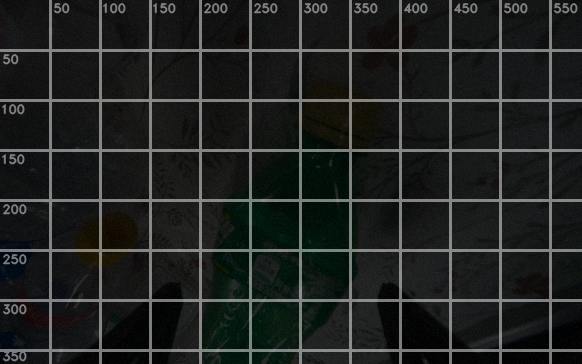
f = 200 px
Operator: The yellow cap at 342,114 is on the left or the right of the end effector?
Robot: Right
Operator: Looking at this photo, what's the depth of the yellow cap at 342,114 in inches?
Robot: 3.2 inches
